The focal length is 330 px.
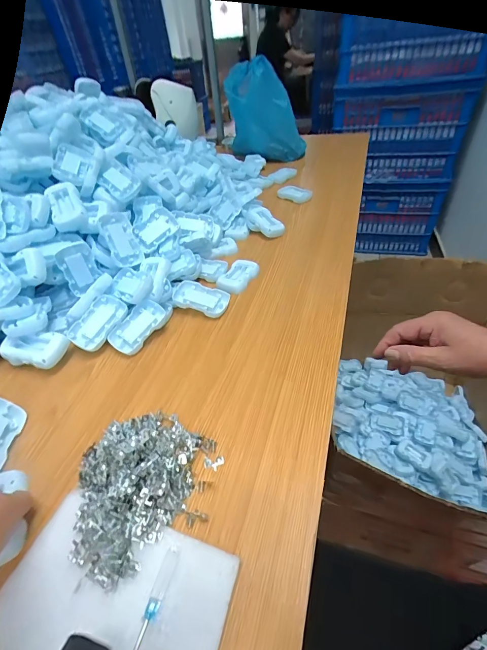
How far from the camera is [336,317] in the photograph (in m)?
0.516

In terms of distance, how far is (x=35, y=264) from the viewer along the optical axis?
484 millimetres

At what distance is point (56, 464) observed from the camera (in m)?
0.383

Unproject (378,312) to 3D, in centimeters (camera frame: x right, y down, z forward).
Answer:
(46.1, -4.3, 112.3)

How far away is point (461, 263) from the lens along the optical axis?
0.963 metres

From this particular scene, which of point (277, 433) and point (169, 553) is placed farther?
point (277, 433)

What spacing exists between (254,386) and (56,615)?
10.92 inches

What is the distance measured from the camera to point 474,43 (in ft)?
4.700

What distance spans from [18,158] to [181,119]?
77.1cm

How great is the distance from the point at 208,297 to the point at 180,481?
0.296m

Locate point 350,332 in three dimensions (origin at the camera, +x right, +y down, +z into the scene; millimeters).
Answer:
(394, 27, 1205)

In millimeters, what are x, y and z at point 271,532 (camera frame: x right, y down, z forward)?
(26, 188, 298)

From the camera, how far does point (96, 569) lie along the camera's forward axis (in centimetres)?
27.7

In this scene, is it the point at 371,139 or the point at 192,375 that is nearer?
the point at 192,375

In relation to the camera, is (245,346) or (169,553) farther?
(245,346)

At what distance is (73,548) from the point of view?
291mm

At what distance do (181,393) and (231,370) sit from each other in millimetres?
73

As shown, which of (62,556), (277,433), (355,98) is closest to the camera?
(62,556)

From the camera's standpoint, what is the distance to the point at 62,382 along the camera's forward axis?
0.457 meters

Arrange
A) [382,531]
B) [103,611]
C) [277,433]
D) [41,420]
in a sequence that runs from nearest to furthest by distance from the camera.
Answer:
[103,611]
[277,433]
[41,420]
[382,531]

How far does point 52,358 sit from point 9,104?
598mm

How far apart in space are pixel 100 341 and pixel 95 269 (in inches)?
5.45

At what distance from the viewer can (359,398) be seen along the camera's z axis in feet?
3.643
